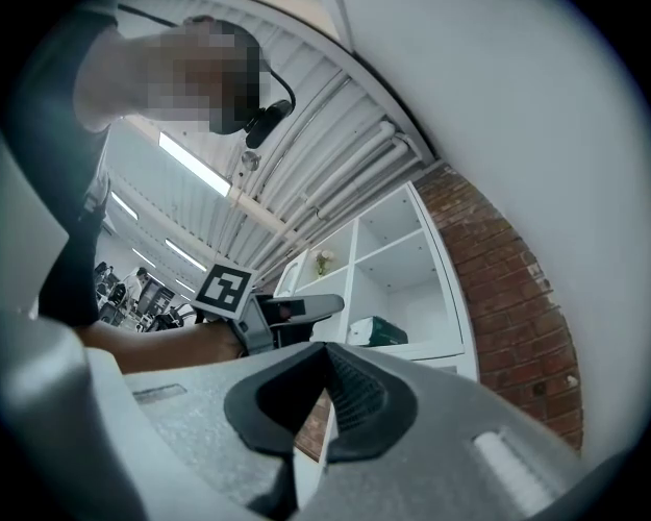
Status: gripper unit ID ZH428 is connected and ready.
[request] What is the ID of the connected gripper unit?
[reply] The connected gripper unit's ID is ZH428.
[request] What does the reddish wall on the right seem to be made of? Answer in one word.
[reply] Brick
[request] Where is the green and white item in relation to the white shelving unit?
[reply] Inside a lower compartment
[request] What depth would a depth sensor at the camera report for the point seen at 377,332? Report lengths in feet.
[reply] 1 foot
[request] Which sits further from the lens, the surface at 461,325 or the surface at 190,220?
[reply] the surface at 190,220
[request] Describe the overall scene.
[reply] A person wearing headgear leans into view on the left, with a second gripper carrying a black and white square marker near their hand. Behind them is a white cubby shelf beside a brick wall, under a white ceiling with pipes and long lights. The jaws of a grey gripper fill the foreground.
